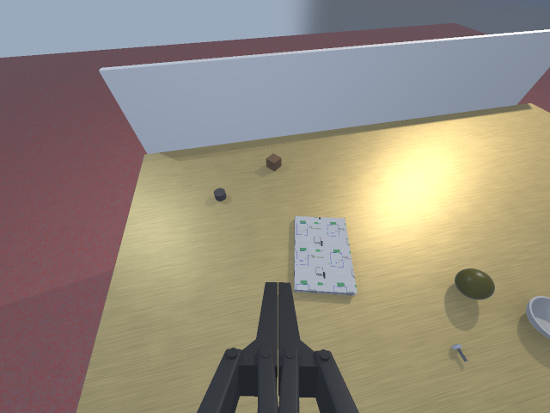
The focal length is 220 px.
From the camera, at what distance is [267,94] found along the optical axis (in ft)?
2.283

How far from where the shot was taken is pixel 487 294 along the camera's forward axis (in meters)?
0.388

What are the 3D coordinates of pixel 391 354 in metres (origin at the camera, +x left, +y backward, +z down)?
(-0.200, -0.370, 0.253)

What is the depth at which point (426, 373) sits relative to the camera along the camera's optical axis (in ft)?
1.158

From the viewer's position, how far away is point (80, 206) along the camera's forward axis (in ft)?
4.829

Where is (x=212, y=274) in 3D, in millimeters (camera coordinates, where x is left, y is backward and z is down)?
(133, -461, 144)

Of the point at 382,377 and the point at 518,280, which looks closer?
the point at 382,377

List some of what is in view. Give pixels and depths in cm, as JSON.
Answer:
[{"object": "cylinder", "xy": [220, 194], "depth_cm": 57.4}, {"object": "book", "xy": [322, 256], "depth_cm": 46.7}, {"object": "ball", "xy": [474, 284], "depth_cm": 39.3}, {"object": "bolt", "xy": [460, 352], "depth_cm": 36.3}, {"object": "block", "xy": [273, 162], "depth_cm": 63.5}]

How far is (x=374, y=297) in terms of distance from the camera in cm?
42.8

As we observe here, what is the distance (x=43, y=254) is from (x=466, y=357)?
6.207 feet

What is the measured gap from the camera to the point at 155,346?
15.01 inches

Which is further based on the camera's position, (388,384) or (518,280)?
(518,280)

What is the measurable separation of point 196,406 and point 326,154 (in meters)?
0.672

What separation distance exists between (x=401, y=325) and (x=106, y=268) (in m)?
1.420

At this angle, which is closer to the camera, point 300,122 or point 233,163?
point 233,163

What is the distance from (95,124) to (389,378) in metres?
2.849

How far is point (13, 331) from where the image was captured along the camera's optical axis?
1.008 meters

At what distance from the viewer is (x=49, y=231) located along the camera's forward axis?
4.441 ft
